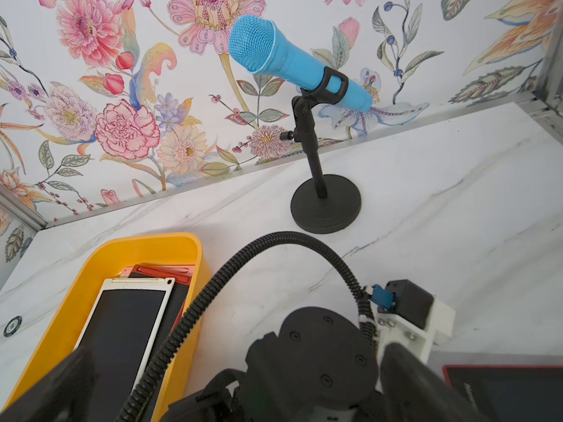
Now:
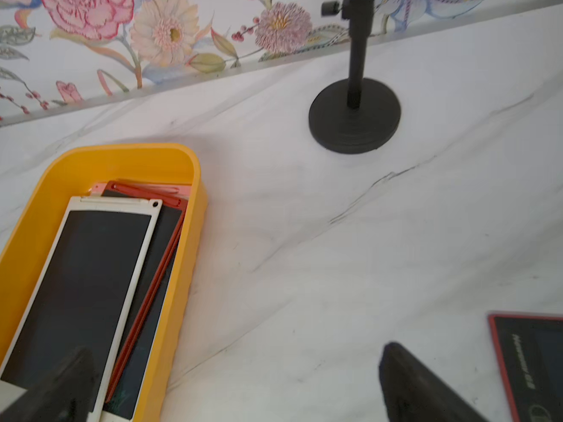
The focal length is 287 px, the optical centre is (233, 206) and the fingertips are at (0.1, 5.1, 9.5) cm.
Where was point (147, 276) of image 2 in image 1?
[159, 341]
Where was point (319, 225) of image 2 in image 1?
[300, 293]
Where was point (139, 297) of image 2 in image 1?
[152, 359]
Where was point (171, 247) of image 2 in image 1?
[179, 316]
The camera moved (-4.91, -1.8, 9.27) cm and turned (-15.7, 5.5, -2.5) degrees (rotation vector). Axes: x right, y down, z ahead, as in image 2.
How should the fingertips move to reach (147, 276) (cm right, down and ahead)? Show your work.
In image 1: (159, 341)
Lens distortion: small, but non-square pixels can throw off triangulation
Depth by eye ≈ 34.1 cm
Right of the camera ≈ -10.3 cm
Down from the camera ≈ 7.8 cm
Offset = (right, down, depth) - fingertips = (-10.3, 7.8, 34.1) - (0.1, 5.1, 9.5) = (-10.4, 2.7, 24.6) cm
Would closing now pinch that exact spot? no
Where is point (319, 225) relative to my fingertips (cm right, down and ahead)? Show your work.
In image 1: (300, 293)
Lens distortion: small
Without the rotation = (300, 293) rotated by (15.7, -5.5, 2.5) degrees = (267, 213)
Shift in x = 267 - 319 = -52 px
Pixels from centre = 267 - 233 = 34 px
Depth = (focal length · move right - pixels from centre · move ahead) / shift = (287 · (-4.91) - 34 · 9.27) / (-52) = (-1409.17 - 315.18) / (-52) = -1724.35 / (-52) = 33.2 cm
Right of the camera = (x - centre x) · depth / focal length = (319 - 233) · 33.2 / 287 = 9.9 cm
Down from the camera = (y - centre y) · depth / focal length = (225 - 206) · 33.2 / 287 = 2.2 cm
Offset = (right, down, depth) - fingertips = (9.9, 2.2, 33.2) - (0.1, 5.1, 9.5) = (9.8, -2.9, 23.7) cm
Would closing now pinch that exact spot? no
